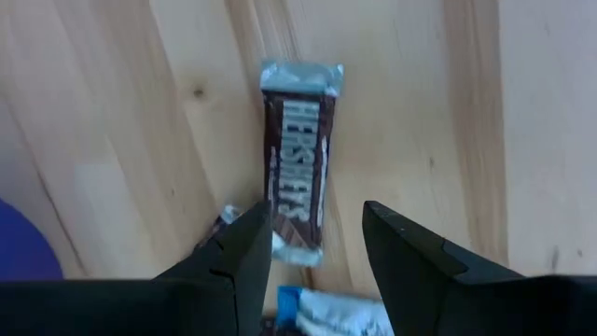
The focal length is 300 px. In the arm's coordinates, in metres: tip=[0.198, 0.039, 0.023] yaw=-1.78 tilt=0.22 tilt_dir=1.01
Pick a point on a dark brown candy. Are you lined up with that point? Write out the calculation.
Dark brown candy: pixel (298, 160)
Going straight down, the gripper lands at: (333, 189)
Gap right in the image: about -0.013 m
Gap up in the image: about 0.017 m
Image right, in the arm's axes = (cos(yaw), sin(yaw)) = (cos(-1.78), sin(-1.78)) = (-0.208, -0.978)
Image up, in the arm's axes = (-sin(yaw), cos(yaw)) = (0.978, -0.208)
Move = gap right * image right + gap up * image up = -0.013 * (-0.208, -0.978) + 0.017 * (0.978, -0.208) = (0.019, 0.009) m
New position = tip + move = (0.198, 0.039) + (0.019, 0.009) = (0.217, 0.048) m
Distance to move = sqrt(0.019^2 + 0.009^2) = 0.021 m
Lined up (within 0.02 m)? 0.021 >= 0.02, so no
